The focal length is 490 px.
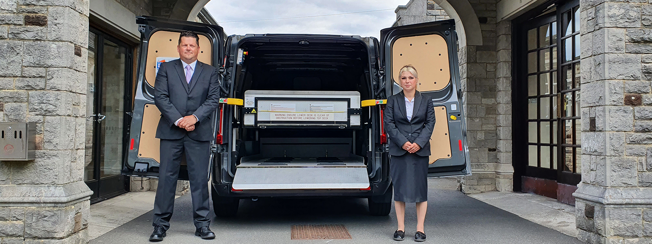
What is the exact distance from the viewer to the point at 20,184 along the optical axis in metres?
3.68

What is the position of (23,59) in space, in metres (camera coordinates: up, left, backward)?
(0.47, 2.28, -3.68)

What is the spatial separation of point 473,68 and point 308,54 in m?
3.36

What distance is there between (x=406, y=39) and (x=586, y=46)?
5.18ft

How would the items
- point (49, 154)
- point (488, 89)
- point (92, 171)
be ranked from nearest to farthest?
point (49, 154)
point (92, 171)
point (488, 89)

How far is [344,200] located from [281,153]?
4.17 feet

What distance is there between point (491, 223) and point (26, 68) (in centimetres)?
448

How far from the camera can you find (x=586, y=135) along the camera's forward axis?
4.27 m

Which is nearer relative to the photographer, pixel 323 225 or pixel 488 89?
pixel 323 225

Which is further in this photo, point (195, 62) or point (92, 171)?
point (92, 171)

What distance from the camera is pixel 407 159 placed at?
4.23 meters

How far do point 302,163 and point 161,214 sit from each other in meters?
1.54

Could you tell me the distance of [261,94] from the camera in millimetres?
4859

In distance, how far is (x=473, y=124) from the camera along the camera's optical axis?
7.77m

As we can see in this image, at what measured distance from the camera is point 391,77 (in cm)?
473

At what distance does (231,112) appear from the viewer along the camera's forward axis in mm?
4727

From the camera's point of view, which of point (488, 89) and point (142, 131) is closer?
point (142, 131)

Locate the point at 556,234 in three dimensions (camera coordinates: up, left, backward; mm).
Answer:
(-1054, -2152, -4562)

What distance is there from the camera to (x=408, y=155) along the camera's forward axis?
166 inches

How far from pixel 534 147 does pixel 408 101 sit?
4.04m

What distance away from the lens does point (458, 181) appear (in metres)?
8.26

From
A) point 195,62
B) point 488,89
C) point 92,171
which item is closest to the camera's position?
point 195,62

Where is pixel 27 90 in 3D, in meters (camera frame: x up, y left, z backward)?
(0.24, 2.24, -3.68)
